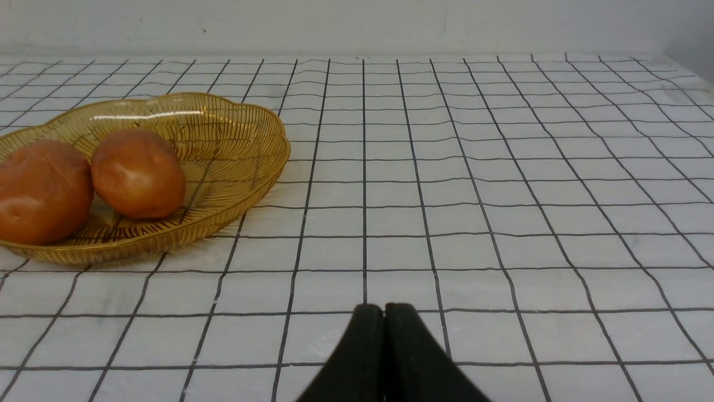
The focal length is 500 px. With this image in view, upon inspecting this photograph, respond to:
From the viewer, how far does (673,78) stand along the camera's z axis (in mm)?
650

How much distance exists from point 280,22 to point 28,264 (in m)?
0.469

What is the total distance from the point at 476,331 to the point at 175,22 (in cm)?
61.6

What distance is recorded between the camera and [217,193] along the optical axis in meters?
0.423

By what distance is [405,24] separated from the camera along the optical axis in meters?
0.698

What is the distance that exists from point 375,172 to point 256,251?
144 mm

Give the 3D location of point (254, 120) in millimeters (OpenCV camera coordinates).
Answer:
(-105, -83, 469)

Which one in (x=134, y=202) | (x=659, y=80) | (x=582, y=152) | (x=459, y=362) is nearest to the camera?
(x=459, y=362)

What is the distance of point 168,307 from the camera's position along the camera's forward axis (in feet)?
1.049

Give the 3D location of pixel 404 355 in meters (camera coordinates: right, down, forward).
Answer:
(0.007, 0.026, 0.090)

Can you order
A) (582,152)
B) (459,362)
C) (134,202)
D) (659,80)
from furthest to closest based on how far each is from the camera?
1. (659,80)
2. (582,152)
3. (134,202)
4. (459,362)

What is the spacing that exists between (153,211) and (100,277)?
0.059m

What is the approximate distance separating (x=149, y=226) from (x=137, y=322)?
10.0 centimetres

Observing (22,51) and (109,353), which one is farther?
(22,51)

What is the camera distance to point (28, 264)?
0.354m

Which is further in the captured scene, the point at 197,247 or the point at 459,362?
the point at 197,247

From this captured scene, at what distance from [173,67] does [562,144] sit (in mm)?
516

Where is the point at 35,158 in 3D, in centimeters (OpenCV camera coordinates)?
(-23.7, -3.7, 36.2)

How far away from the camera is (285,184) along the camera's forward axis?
0.441m

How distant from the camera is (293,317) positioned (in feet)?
1.020

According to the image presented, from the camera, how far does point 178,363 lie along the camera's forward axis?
0.283 metres

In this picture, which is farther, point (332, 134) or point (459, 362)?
point (332, 134)

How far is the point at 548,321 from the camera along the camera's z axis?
30.7cm
